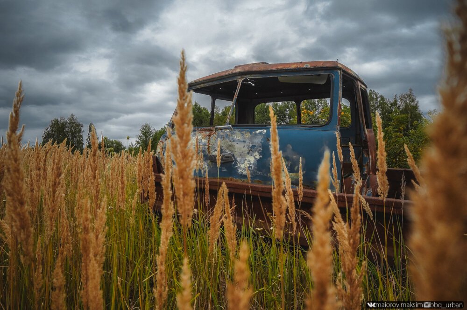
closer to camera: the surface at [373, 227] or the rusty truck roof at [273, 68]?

the surface at [373, 227]

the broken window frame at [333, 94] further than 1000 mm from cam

yes

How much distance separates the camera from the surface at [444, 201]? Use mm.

761 mm

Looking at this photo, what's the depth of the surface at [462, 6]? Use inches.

29.8 in

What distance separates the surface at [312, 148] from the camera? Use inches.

110.9 in

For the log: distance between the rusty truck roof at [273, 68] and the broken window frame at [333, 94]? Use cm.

65.6 cm

